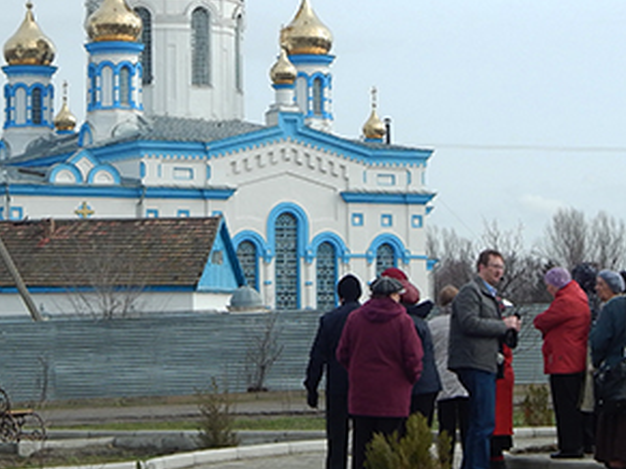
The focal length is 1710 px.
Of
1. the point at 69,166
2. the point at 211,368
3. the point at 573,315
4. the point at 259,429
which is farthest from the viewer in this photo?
the point at 69,166

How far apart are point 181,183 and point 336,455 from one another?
40.2 m

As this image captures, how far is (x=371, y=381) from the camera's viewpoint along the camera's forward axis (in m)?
11.0

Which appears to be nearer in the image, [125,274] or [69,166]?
[125,274]

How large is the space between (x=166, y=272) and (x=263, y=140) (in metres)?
19.9

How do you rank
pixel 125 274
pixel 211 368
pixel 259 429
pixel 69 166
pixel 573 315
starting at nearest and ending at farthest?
1. pixel 573 315
2. pixel 259 429
3. pixel 211 368
4. pixel 125 274
5. pixel 69 166

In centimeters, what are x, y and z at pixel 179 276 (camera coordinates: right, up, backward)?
(-263, -82, -3364)

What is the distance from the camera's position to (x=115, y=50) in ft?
174

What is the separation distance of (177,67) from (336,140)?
6.40 m

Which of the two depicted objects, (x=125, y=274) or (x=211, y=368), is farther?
(x=125, y=274)

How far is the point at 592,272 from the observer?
40.7 feet

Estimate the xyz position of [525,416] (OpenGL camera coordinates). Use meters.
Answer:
(2.09, -1.78, -16.94)

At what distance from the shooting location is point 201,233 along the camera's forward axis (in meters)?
34.3

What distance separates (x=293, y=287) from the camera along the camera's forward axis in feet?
177

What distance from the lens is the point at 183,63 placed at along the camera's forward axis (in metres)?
56.9

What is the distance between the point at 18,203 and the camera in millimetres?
49351

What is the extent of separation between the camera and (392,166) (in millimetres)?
55888

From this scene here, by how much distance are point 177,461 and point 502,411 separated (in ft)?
9.01

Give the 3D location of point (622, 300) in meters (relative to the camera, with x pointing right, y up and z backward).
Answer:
(1.88, -0.40, -10.45)

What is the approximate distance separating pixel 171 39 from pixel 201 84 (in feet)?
7.44

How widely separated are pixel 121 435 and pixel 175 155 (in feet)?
114

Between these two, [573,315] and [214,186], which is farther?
[214,186]

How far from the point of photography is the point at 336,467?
11.8 metres
